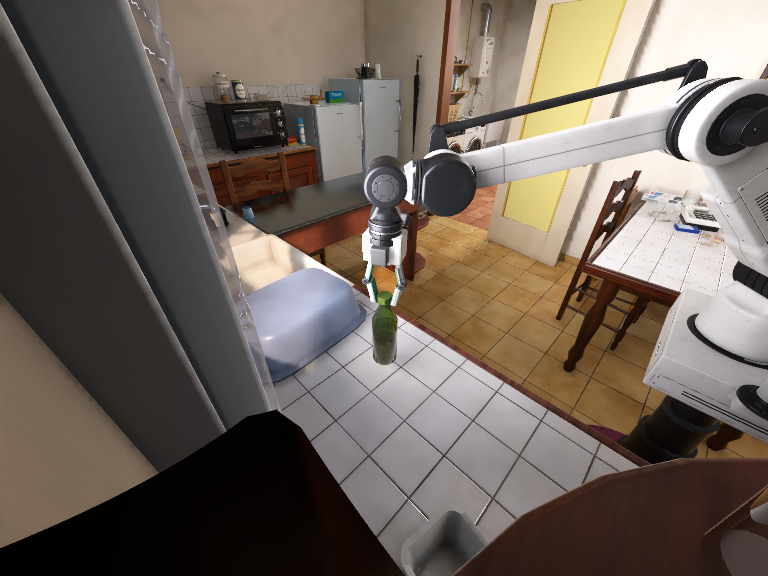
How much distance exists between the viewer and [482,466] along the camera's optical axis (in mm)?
607

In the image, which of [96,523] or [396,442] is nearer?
[96,523]

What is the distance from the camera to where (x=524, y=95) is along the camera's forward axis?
2.57 meters

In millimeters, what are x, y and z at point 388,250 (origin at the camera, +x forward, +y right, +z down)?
(569, 8, -69)

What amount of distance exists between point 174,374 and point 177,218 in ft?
0.27

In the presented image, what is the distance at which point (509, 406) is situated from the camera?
716 mm

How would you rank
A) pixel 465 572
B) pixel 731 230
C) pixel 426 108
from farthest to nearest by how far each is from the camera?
pixel 426 108
pixel 731 230
pixel 465 572

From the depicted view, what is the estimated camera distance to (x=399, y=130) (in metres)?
3.59

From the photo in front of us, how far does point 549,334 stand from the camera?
2154 mm

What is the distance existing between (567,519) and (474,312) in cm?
228.3

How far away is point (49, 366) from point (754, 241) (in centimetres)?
89.1

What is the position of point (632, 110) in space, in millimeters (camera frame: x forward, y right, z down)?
(2214, 1784, -1275)

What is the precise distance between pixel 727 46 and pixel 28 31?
3.06 metres

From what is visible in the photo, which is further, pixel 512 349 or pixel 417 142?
pixel 417 142

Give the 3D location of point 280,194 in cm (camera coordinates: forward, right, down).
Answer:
(202.1, -67.8, -61.3)

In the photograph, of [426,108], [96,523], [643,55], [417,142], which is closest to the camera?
[96,523]

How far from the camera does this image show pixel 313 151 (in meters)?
3.02

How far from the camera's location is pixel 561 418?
0.69m

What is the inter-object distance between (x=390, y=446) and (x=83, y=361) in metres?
0.65

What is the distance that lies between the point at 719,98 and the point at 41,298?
2.279 feet

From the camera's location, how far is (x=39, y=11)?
9.2 cm

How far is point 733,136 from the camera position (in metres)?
0.43

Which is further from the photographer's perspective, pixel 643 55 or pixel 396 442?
pixel 643 55
